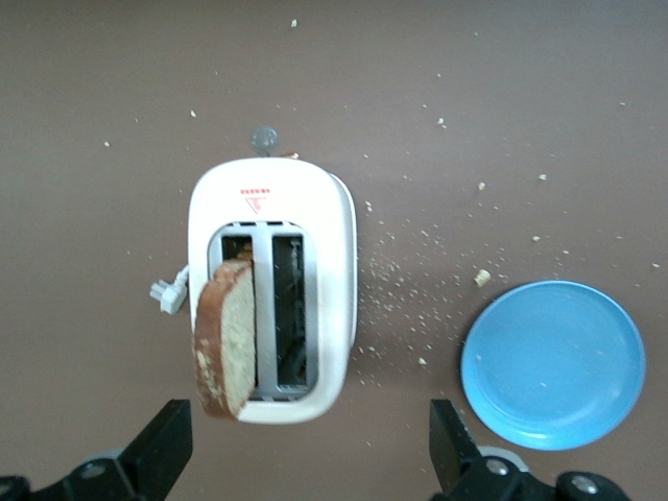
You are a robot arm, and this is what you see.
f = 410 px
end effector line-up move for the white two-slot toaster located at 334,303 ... Right by 0.3 inches, up by 0.4 inches
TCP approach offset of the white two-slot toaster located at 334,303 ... 6.4 inches
